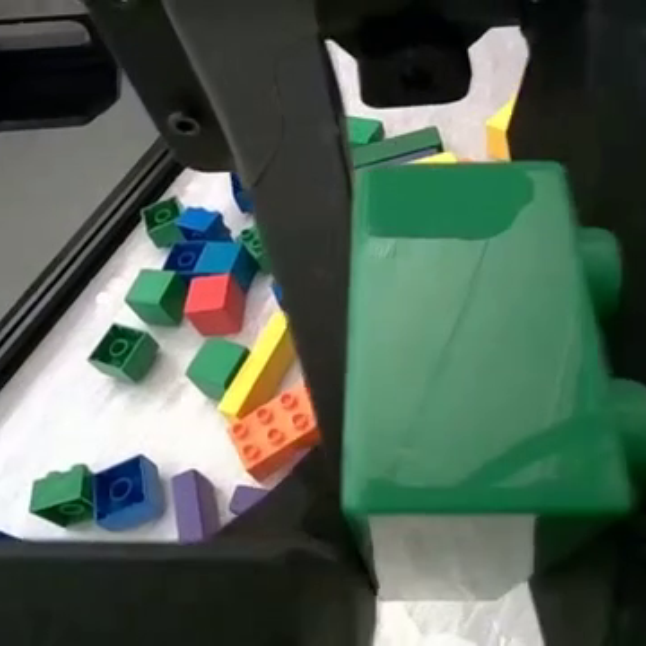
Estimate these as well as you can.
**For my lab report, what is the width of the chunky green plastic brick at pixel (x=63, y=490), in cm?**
roughly 3.6 centimeters

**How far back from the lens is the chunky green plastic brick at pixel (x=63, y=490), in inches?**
roughly 12.9 inches

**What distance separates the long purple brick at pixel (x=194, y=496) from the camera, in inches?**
roughly 12.5 inches

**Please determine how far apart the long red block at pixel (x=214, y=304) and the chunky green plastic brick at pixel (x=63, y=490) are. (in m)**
roughly 0.143 meters

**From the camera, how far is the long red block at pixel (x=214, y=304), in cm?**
roughly 38.9 centimeters

